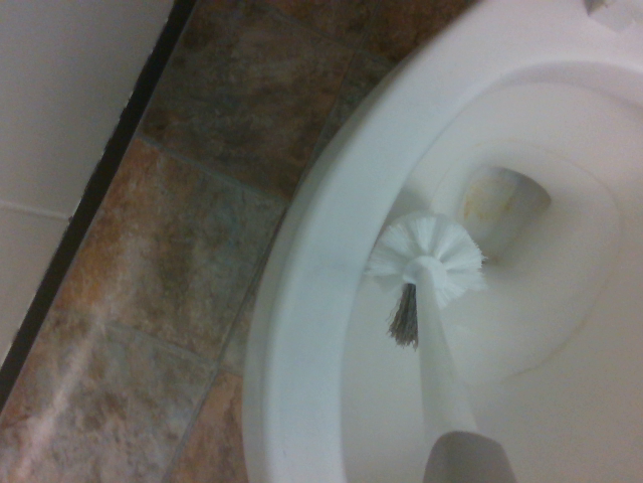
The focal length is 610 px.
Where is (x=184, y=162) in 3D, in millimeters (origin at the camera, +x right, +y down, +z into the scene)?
(-145, -77, 641)

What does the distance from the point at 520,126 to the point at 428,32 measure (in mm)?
272

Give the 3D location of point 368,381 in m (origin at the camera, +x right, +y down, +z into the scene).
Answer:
(0.030, 0.098, 0.409)

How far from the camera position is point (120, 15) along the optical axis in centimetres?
44.0

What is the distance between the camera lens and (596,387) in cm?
44.9

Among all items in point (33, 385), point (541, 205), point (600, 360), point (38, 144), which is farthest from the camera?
point (33, 385)

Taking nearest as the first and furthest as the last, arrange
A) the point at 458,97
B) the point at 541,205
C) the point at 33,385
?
1. the point at 458,97
2. the point at 541,205
3. the point at 33,385

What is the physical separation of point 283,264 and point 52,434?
0.458m

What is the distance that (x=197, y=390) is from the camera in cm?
65.7

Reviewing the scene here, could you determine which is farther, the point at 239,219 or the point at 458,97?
the point at 239,219

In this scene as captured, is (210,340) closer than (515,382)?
No

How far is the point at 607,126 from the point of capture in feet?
1.403

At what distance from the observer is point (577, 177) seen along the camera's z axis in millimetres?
511

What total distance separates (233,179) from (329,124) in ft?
0.396

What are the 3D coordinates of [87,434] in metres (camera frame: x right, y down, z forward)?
(-0.245, 0.207, 0.643)

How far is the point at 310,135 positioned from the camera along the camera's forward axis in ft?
2.185

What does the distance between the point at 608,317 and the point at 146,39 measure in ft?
1.431

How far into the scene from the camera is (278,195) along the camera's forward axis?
2.173 ft

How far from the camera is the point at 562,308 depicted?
1.630 feet

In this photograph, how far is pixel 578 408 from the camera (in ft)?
1.466

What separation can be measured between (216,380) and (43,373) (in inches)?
6.86

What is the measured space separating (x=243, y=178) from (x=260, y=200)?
0.098 feet
